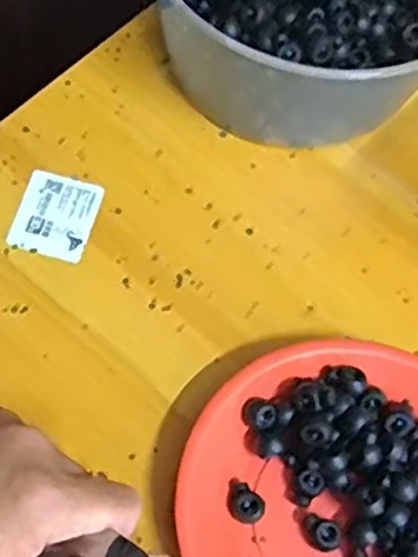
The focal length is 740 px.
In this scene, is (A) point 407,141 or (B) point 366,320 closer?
(B) point 366,320

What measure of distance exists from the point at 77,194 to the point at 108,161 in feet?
0.111

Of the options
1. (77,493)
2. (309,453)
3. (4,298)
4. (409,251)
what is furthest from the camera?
(409,251)

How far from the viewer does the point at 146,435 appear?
43.0 centimetres

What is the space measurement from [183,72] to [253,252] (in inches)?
5.31

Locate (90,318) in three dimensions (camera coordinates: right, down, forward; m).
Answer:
(-0.074, 0.025, 0.460)

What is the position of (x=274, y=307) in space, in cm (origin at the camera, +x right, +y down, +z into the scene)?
(4.1, 1.9, 47.6)

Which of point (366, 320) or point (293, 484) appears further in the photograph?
point (366, 320)

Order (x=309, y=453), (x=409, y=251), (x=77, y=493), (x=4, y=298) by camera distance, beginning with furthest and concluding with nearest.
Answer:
(x=409, y=251)
(x=4, y=298)
(x=309, y=453)
(x=77, y=493)

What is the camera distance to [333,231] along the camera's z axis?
50.6 cm

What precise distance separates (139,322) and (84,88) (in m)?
0.178

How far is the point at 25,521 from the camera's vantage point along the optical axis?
10.82 inches

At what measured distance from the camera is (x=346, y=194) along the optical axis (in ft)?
1.711

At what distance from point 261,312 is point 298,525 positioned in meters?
0.133

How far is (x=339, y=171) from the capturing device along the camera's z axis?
0.528 meters

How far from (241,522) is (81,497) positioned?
0.147 meters

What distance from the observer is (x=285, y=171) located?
20.55 inches

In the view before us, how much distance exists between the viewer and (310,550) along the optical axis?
40.9 centimetres

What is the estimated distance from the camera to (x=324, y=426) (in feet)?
1.358

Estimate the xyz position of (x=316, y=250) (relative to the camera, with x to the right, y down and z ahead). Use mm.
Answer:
(69, -17, 498)

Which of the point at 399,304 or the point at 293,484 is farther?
the point at 399,304

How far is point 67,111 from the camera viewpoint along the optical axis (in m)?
0.522

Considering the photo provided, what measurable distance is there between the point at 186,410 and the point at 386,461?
117 millimetres
